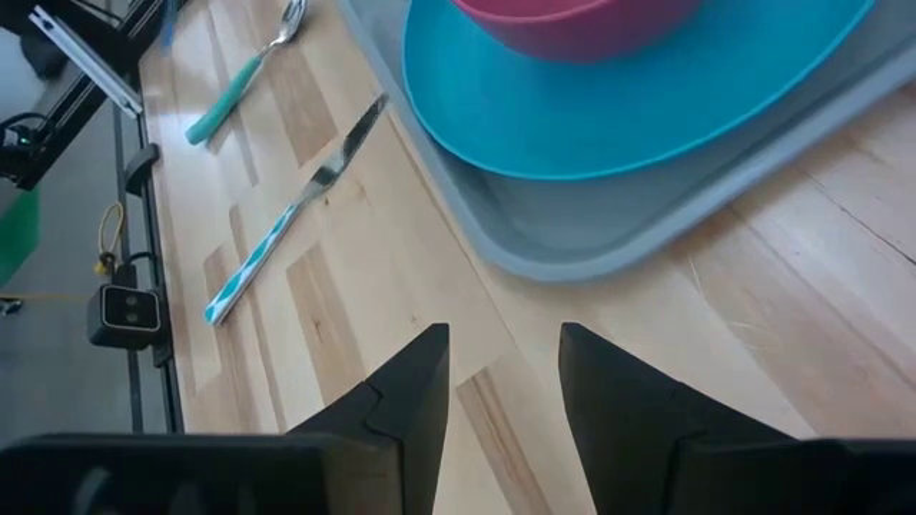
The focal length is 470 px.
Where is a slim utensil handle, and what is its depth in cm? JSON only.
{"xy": [211, 120], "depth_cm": 46.9}
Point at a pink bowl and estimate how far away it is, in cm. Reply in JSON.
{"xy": [577, 30], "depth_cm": 20.0}
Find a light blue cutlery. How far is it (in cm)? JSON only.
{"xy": [329, 172], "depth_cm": 36.6}
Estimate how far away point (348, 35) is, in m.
0.41
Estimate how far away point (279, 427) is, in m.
0.32
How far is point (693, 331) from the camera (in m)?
0.21
